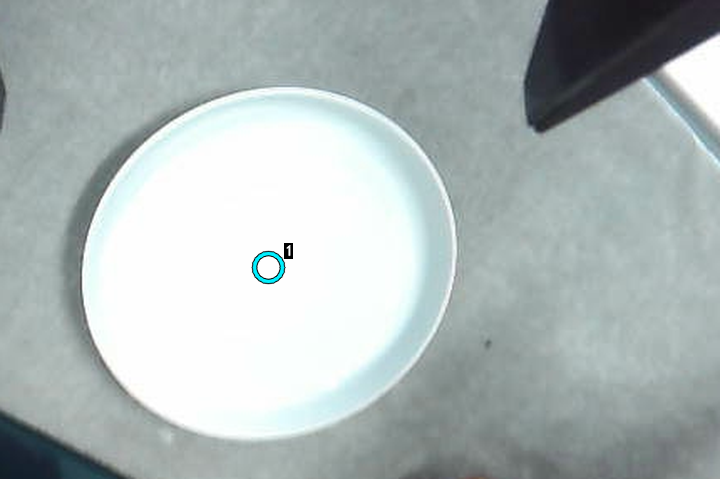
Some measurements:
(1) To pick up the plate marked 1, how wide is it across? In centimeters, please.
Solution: 18.8 cm
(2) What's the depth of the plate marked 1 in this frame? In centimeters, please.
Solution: 38.4 cm
